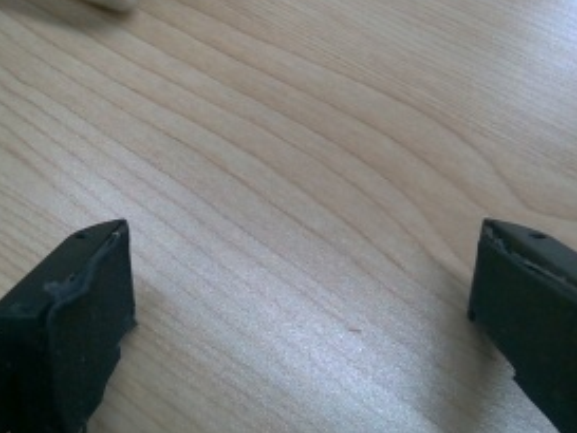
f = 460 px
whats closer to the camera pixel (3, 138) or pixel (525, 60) pixel (3, 138)
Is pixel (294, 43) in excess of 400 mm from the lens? no
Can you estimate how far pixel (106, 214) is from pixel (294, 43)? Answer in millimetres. 80
